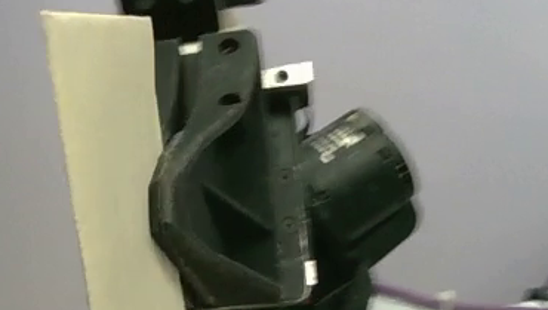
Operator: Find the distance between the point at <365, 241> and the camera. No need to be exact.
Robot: ~33 cm.
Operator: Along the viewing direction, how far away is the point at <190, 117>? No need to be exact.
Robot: ~21 cm.
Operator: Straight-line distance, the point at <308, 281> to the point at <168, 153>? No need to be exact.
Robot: ~7 cm.
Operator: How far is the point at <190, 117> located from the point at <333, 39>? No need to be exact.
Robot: ~54 cm.
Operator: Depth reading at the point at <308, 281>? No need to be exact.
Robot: ~22 cm.
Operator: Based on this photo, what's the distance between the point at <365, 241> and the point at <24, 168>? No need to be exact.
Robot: ~55 cm.
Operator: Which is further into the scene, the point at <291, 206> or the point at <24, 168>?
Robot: The point at <24, 168>.
